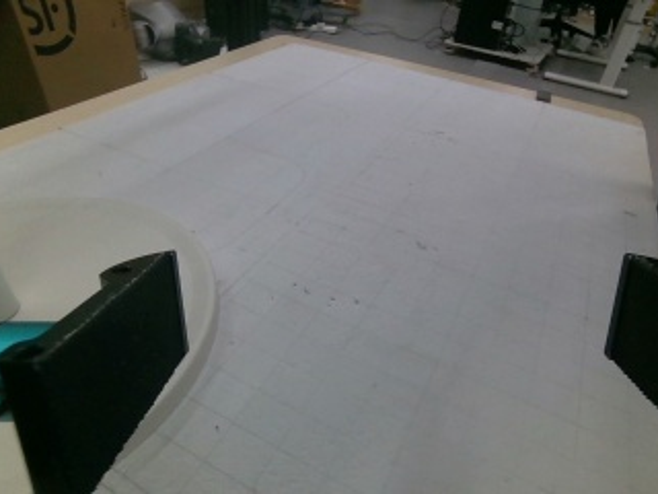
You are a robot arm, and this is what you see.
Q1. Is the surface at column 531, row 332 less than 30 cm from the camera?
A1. Yes

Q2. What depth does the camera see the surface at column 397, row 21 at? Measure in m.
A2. Roughly 3.303 m

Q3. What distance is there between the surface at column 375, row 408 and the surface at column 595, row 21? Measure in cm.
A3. Roughly 342.5 cm

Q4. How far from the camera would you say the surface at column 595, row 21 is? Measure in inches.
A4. Roughly 108.7 in

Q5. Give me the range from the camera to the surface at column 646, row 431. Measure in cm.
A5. Roughly 20.5 cm

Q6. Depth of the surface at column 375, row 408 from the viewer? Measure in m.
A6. Roughly 0.208 m

